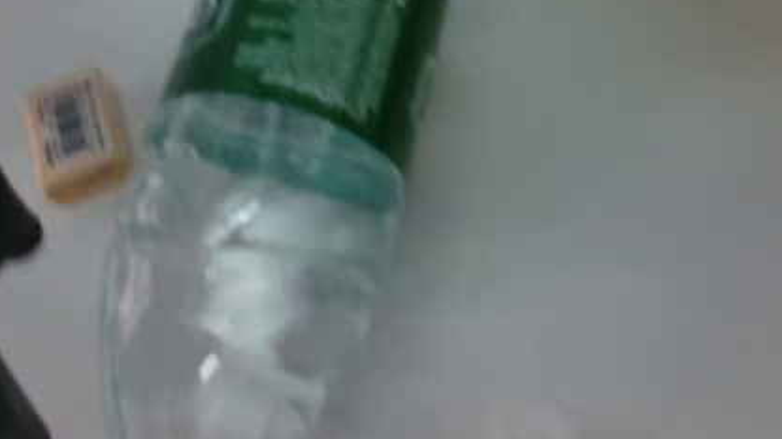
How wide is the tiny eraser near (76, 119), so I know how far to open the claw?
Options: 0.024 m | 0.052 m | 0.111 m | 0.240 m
0.024 m

